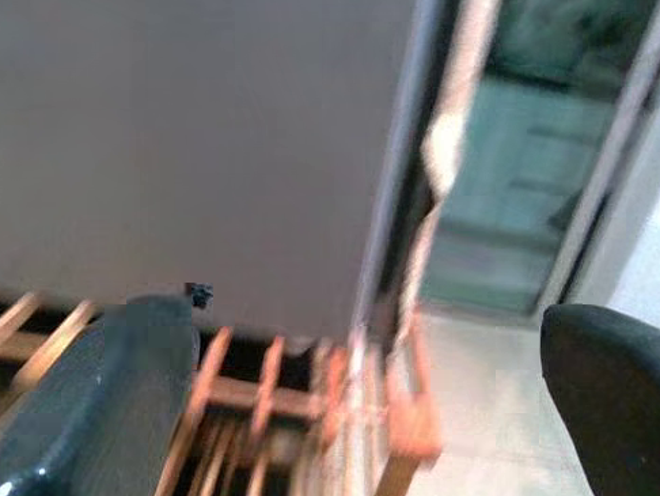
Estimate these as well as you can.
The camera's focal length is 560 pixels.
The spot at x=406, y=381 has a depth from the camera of 42.4 centimetres.
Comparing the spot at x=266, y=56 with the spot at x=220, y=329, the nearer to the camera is the spot at x=266, y=56.
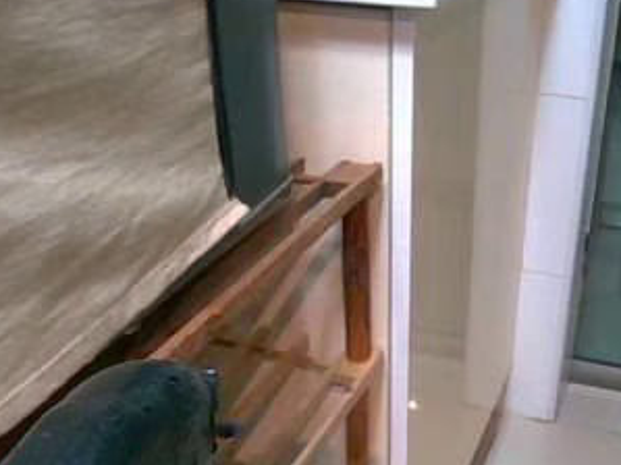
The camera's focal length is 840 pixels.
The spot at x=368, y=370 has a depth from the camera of 75.3 centimetres.
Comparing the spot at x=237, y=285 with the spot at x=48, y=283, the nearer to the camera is the spot at x=48, y=283.
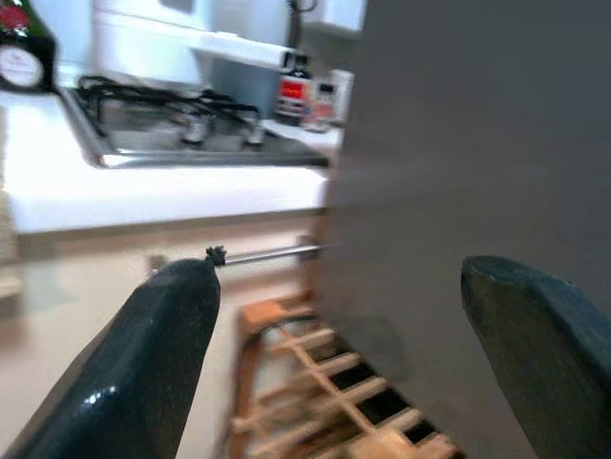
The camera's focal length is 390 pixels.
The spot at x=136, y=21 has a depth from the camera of 57.0 centimetres.
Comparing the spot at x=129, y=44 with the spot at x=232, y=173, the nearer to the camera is the spot at x=232, y=173.
